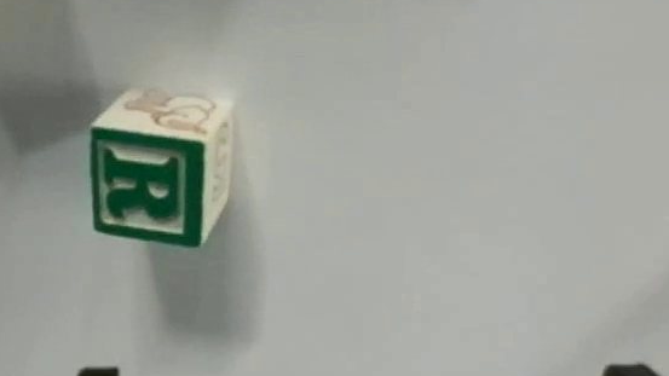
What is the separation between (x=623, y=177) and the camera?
237mm

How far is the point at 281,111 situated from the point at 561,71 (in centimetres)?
7.0

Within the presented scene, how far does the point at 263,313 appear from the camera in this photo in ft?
0.892

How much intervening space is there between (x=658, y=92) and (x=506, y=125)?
0.034 m

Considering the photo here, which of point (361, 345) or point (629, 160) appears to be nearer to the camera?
point (629, 160)

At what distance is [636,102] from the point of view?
0.228m

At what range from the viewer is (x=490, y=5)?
0.734ft

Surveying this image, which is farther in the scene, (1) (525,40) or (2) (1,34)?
(2) (1,34)

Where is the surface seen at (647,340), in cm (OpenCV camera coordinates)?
(8.4, 4.2, 25.5)

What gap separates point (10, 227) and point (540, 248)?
16.0 cm

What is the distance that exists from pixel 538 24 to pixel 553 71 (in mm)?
12

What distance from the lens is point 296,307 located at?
269 millimetres

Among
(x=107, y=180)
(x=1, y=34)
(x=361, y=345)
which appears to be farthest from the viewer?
(x=361, y=345)

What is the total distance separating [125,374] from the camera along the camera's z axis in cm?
29.1

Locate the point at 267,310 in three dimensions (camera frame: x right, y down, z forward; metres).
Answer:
(-0.021, 0.038, 0.271)

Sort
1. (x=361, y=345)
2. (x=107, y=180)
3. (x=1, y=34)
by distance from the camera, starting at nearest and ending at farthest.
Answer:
(x=107, y=180) < (x=1, y=34) < (x=361, y=345)

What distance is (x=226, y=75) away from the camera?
0.792 ft

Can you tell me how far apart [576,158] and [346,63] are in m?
0.062

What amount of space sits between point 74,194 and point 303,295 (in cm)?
7.6

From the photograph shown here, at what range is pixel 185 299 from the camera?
0.275 m

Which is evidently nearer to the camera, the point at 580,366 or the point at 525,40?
the point at 525,40

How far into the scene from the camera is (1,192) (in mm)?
269

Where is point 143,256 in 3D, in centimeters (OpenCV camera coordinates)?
(-5.9, 2.1, 27.1)
